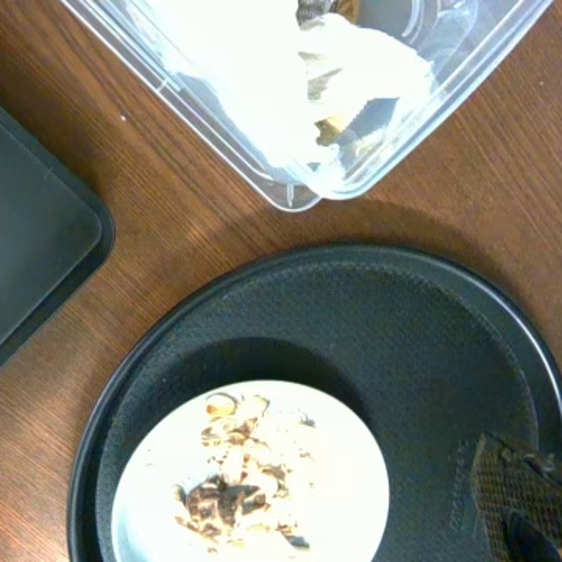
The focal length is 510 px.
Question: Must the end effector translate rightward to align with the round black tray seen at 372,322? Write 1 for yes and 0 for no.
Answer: 1

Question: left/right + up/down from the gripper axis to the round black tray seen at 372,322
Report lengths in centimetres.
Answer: In the tool frame, pointing the fingers straight at the round black tray seen at 372,322 calls for a shift of 9.5 cm to the right and 10.5 cm down.

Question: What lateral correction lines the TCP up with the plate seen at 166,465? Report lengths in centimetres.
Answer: The side offset from the fingertips to the plate seen at 166,465 works out to 4.3 cm to the left.

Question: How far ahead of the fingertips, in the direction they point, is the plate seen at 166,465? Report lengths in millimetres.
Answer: In the gripper's forward direction, the gap from the tips to the plate seen at 166,465 measures 172 mm.

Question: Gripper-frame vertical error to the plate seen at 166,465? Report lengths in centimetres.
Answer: The gripper's vertical error to the plate seen at 166,465, expressed in its own frame, is 17.9 cm down.

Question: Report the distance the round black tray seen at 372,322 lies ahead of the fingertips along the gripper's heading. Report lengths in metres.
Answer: Along the tool axis, the round black tray seen at 372,322 sits beyond the tool tip by 0.230 m.

